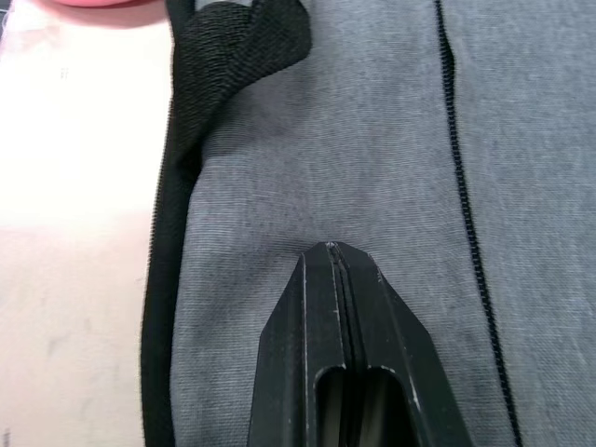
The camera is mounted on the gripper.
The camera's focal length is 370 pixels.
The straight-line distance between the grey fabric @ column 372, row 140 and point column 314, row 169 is 1.9 cm.
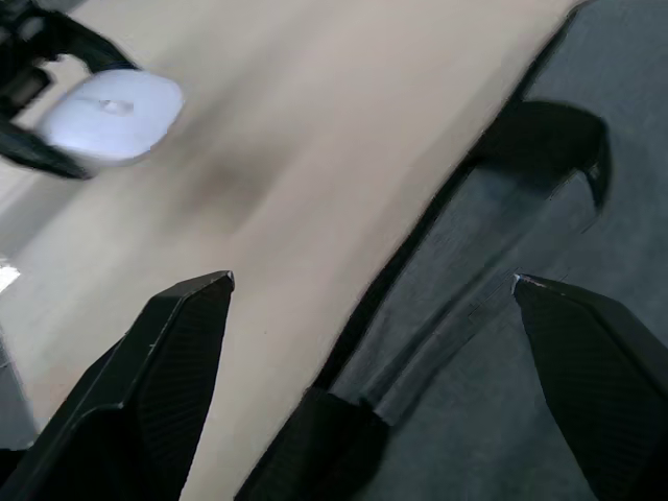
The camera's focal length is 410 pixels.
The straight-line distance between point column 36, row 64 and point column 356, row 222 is 20.1 cm.
